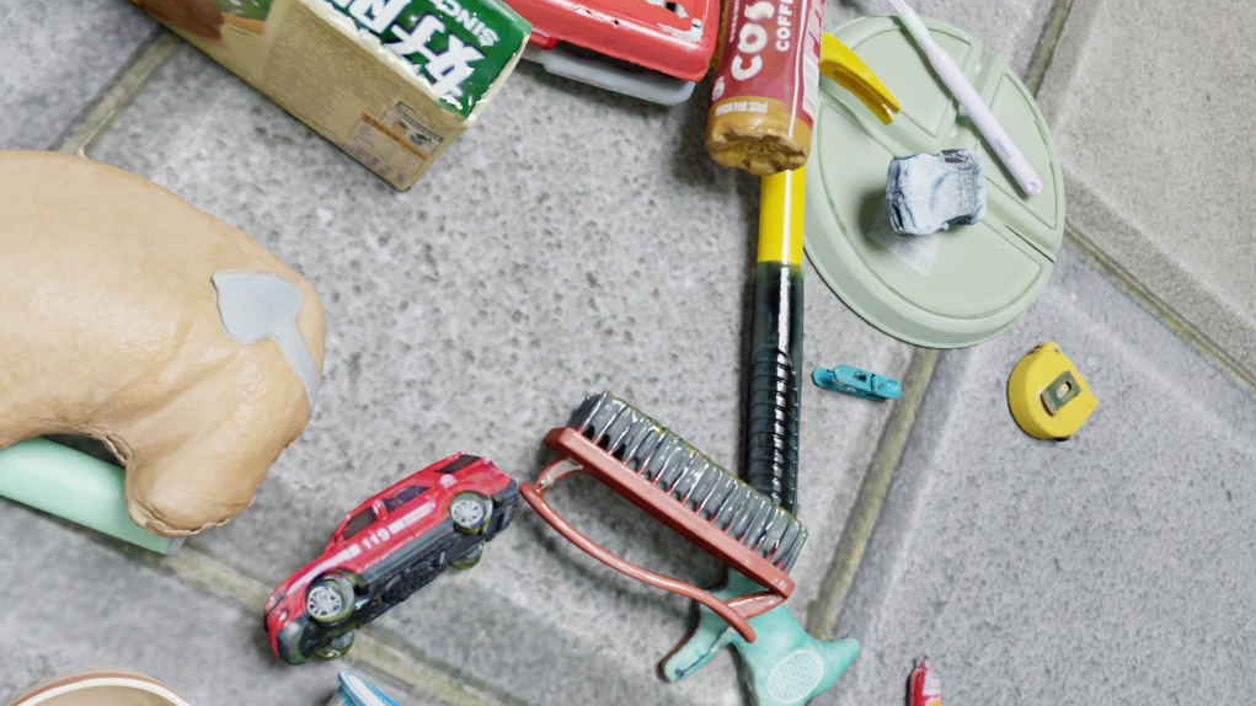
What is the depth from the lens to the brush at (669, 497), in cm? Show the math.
Edge pixels: (544, 439), (790, 594)
Physical size across the view ≈ 14.4 cm
Apparent size = √((790 - 544)² + (594 - 439)²) = 291 px
Focal length ≈ 1130 px
Depth = focal length · physical size / apparent size = 1130 · 14.4 / 291 = 55.9 cm
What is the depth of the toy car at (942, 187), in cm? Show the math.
Edge pixels: (886, 192), (986, 192)
Physical size across the view ≈ 6.0 cm
Apparent size = 986 - 886 = 100 px
Depth = focal length · physical size / apparent size = 1130 · 6.0 / 100 = 67.8 cm
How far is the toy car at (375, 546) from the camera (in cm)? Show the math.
Edge pixels: (271, 649), (515, 480)
Physical size across the view ≈ 13.2 cm
Apparent size = √((515 - 271)² + (649 - 480)²) = 297 px
Depth = focal length · physical size / apparent size = 1130 · 13.2 / 297 = 50.2 cm
